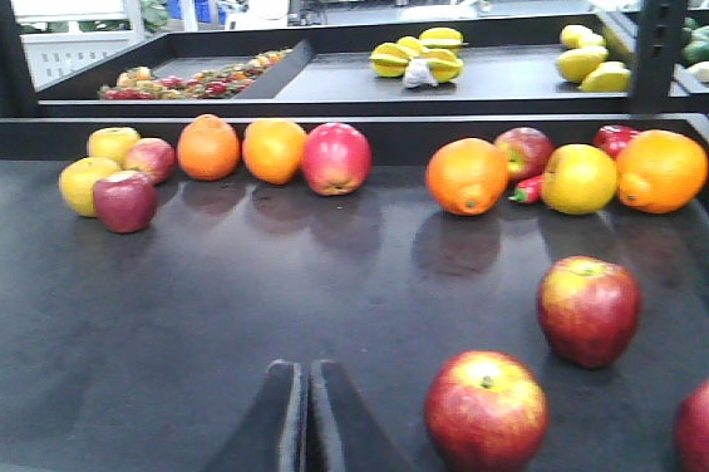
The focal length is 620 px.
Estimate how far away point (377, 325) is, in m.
0.58
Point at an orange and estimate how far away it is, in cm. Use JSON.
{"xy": [663, 165], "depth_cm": 69.6}
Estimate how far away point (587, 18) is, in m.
1.51
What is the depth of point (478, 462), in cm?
37.9
